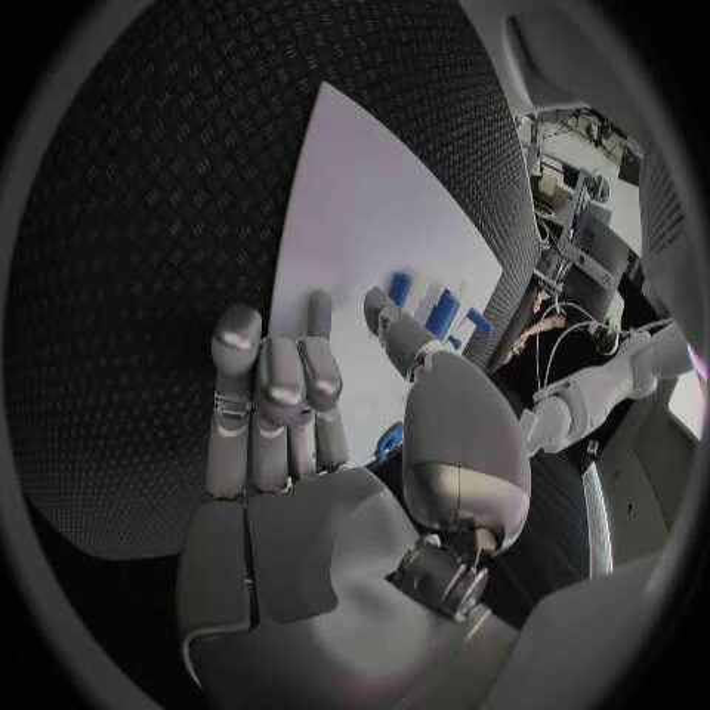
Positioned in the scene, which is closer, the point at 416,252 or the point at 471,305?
the point at 416,252

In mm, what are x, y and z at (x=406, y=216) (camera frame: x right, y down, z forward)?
(42, -82, 132)

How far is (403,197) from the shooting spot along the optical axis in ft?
0.400

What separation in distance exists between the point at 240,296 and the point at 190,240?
3.9 centimetres

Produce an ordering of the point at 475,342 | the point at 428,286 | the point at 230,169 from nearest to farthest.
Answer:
the point at 230,169
the point at 428,286
the point at 475,342

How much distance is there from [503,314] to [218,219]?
24.83 inches

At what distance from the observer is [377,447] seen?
35.0 cm

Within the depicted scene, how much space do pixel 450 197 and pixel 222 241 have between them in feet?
0.587

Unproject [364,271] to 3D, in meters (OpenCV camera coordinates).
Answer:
(0.011, -0.048, 0.139)

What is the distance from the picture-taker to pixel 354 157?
0.092 metres

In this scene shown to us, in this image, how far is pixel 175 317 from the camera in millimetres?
87

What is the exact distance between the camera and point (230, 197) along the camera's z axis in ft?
0.252

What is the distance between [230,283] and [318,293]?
5.5cm

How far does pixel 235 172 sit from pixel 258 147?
15 millimetres

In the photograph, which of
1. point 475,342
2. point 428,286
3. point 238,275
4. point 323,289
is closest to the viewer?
point 238,275

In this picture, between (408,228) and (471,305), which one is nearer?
(408,228)

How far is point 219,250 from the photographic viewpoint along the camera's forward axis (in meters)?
0.087

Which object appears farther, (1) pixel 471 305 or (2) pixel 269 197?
(1) pixel 471 305

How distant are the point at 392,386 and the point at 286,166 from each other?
0.225 m

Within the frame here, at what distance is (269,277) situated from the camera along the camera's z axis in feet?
0.362

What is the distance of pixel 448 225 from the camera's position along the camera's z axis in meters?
0.161

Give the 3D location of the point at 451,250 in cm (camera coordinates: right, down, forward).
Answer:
(10.7, -8.6, 18.1)

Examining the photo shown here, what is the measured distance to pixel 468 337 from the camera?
34.6cm
